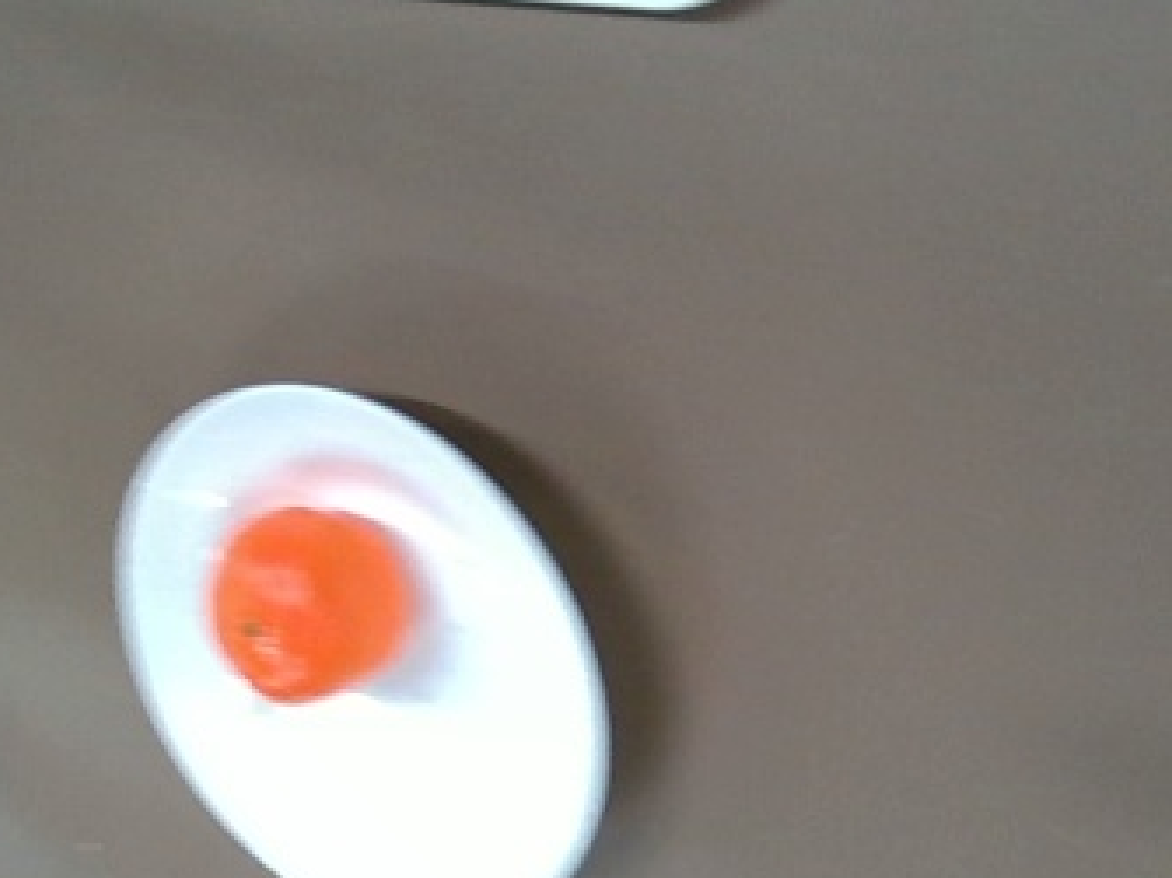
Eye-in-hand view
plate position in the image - <460, 767>
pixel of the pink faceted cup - not in this picture
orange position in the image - <309, 599>
